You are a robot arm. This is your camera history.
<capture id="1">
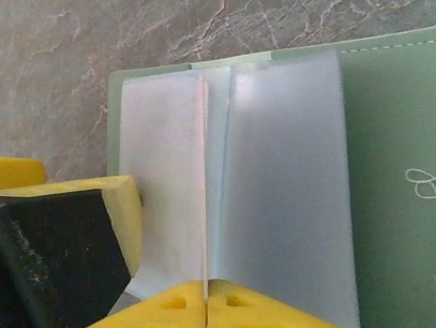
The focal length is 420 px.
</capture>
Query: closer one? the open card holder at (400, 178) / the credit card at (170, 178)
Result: The closer one is the open card holder.
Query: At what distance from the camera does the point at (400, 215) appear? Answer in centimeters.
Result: Around 10.5 cm.
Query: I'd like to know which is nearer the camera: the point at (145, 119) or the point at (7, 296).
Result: The point at (7, 296) is closest.
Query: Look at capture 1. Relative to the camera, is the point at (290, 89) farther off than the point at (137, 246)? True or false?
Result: False.
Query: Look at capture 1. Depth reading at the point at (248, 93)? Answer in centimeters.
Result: It's 11.9 cm away.
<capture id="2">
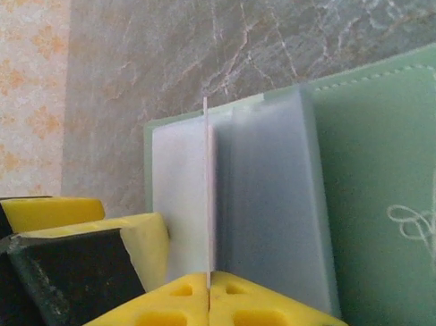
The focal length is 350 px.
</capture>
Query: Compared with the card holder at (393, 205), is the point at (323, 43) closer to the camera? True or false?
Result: False.
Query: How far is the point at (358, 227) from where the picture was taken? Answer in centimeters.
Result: The point at (358, 227) sits about 8.4 cm away.
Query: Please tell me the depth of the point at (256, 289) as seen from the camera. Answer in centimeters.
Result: Maybe 8.0 cm.
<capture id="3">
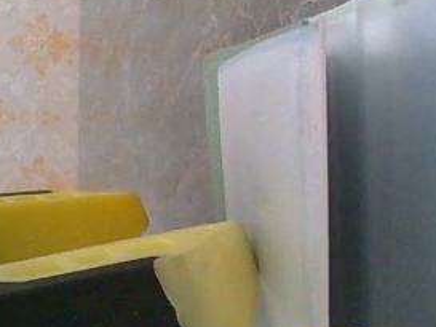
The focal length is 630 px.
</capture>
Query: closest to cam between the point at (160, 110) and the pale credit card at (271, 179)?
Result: The pale credit card at (271, 179) is the nearer one.
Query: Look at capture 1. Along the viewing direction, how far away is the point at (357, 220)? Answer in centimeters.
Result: Looks like 11.3 cm.
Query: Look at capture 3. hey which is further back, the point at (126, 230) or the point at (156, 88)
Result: The more distant is the point at (156, 88).
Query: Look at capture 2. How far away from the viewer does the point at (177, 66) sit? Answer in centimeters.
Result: Estimated at 19.0 cm.
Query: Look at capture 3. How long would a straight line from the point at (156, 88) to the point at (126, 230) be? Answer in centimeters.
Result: Close to 8.6 cm.
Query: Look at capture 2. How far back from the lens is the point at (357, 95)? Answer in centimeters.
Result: It's about 8.6 cm away.
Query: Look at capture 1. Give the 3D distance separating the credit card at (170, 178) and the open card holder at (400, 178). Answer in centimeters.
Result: I'd say 8.0 cm.
